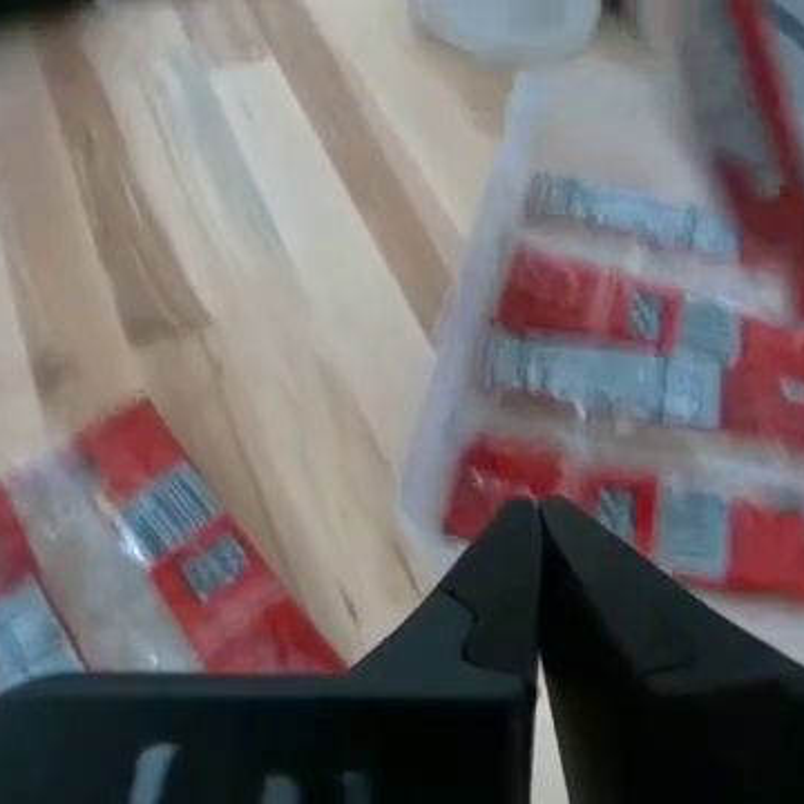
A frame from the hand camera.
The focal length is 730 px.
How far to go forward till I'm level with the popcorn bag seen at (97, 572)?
5.8 inches.
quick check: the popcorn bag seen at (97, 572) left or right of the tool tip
Left.
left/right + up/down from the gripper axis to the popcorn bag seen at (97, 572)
6.2 inches to the left and 4.1 inches down.
